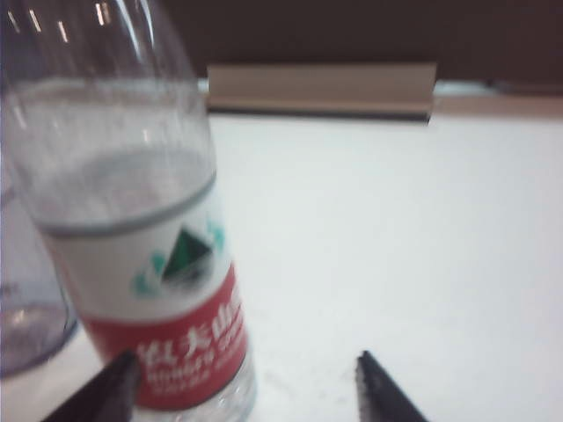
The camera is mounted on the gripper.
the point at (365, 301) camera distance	0.26 metres
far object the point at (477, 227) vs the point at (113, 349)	the point at (477, 227)
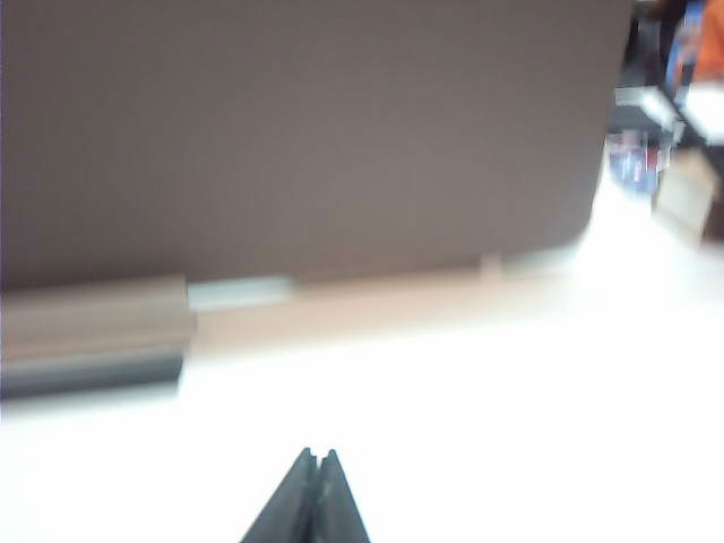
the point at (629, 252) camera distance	0.65 metres
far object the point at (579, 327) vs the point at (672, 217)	the point at (672, 217)
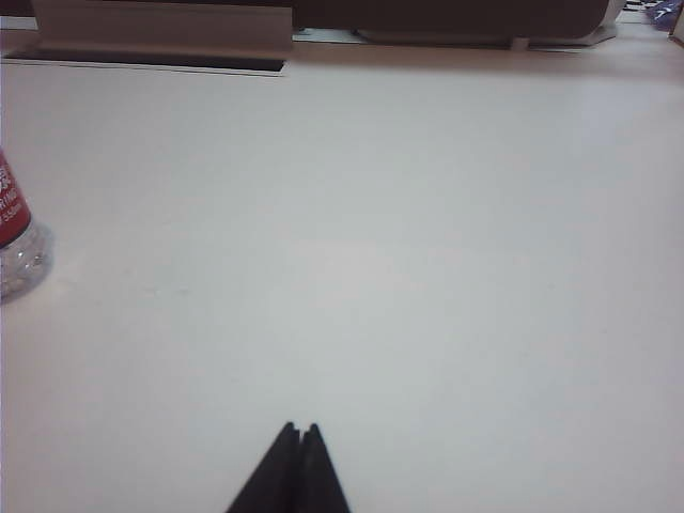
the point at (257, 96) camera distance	0.56 metres
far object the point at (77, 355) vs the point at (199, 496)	the point at (77, 355)
